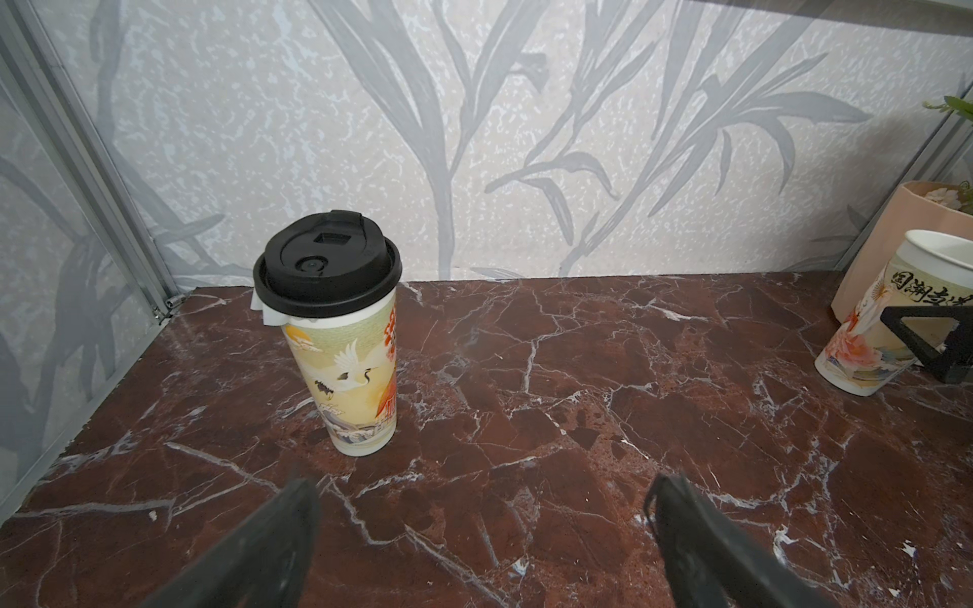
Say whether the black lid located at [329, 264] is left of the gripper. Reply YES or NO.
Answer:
YES
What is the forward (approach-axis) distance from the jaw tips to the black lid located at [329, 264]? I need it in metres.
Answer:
0.131
